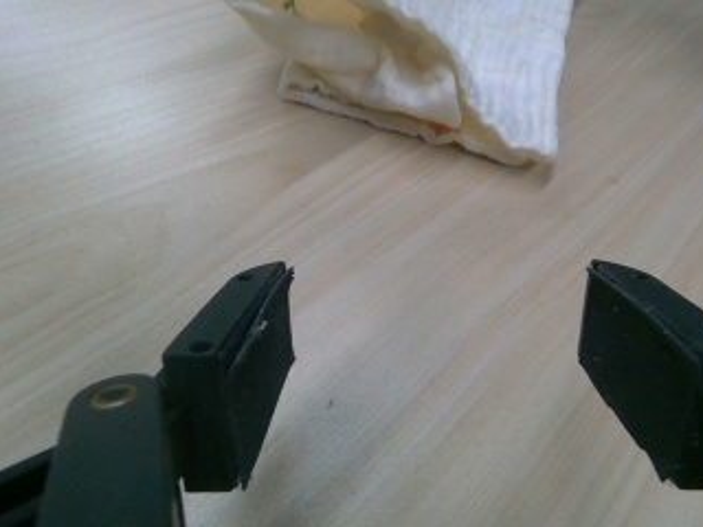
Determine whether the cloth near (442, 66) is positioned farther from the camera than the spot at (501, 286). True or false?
true

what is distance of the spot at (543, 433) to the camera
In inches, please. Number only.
5.6

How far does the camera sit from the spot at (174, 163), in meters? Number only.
0.191

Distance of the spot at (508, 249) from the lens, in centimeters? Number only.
18.5

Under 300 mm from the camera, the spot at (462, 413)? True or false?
true

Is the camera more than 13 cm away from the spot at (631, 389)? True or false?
false

